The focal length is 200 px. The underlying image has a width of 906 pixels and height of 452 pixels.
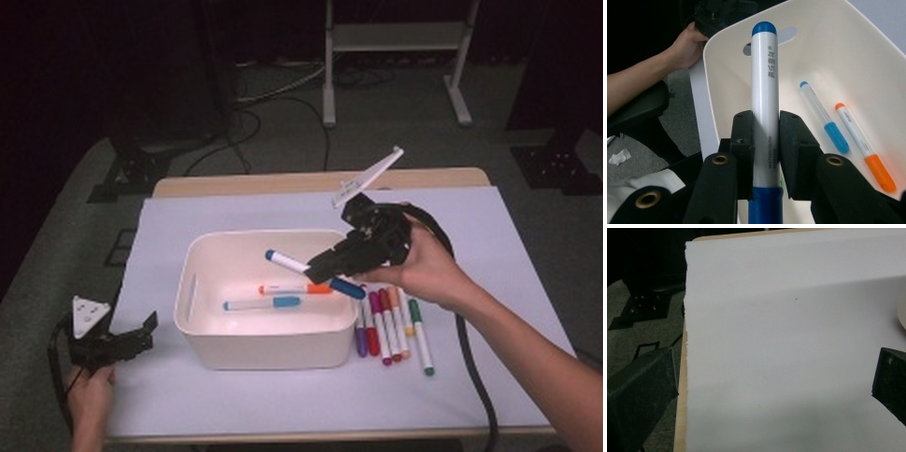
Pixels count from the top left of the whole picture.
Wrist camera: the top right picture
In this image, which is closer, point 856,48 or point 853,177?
point 853,177

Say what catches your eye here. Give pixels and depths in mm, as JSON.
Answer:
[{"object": "dark-blue marker", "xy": [764, 107], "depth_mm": 101}]

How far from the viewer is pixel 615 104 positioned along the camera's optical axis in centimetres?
38.4

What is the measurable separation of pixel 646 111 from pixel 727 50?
221 millimetres

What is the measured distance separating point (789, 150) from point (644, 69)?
40.0 cm

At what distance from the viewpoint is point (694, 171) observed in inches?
17.64

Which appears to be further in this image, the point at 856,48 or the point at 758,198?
the point at 856,48

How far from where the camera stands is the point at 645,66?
0.391 m

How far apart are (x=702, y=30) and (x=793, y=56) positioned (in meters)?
0.170

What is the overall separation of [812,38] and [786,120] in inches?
9.89

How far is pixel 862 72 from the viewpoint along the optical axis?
10.34 inches

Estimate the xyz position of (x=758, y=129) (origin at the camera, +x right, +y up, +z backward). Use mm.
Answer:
(1, -9, -101)

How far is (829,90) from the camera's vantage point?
1.099ft

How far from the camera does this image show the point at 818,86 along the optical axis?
343 mm

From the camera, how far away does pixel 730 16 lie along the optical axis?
1.246ft

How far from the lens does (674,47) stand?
38.7 centimetres

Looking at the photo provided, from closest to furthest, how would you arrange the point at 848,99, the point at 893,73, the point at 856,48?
the point at 893,73 → the point at 856,48 → the point at 848,99

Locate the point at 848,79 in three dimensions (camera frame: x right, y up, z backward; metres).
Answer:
(0.135, 0.047, -0.305)
